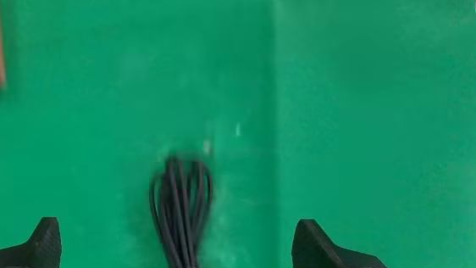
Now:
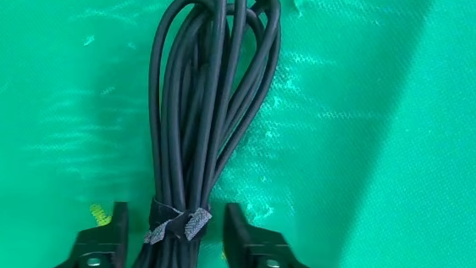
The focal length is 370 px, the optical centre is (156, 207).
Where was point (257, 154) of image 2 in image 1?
[220, 233]
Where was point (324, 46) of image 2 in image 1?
[237, 173]
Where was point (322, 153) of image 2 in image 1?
[253, 224]
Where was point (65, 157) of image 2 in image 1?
[122, 257]
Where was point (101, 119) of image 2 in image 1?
[136, 234]
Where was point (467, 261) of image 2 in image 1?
out of view
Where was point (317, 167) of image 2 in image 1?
[253, 232]
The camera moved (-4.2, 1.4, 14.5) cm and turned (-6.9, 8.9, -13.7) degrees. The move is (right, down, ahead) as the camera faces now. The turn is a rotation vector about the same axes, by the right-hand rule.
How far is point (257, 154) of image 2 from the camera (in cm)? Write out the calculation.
In image 1: (220, 233)
Lens distortion: small
Without the rotation = (220, 233) rotated by (6.9, -8.9, 13.7) degrees = (160, 196)
Shift in x = 160 - 257 = -97 px
Pixels from centre = 160 - 156 = 4 px
Depth = (focal length · move right - pixels from centre · move ahead) / shift = (370 · (-4.2) - 4 · 14.5) / (-97) = (-1554 - 58) / (-97) = -1612 / (-97) = 16.6 cm
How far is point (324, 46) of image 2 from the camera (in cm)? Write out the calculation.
In image 1: (237, 173)
Lens distortion: small
Without the rotation = (237, 173) rotated by (6.9, -8.9, 13.7) degrees = (190, 142)
Shift in x = 190 - 324 = -134 px
Pixels from centre = 190 - 156 = 34 px
Depth = (focal length · move right - pixels from centre · move ahead) / shift = (370 · (-4.2) - 34 · 14.5) / (-134) = (-1554 - 493) / (-134) = -2047 / (-134) = 15.3 cm
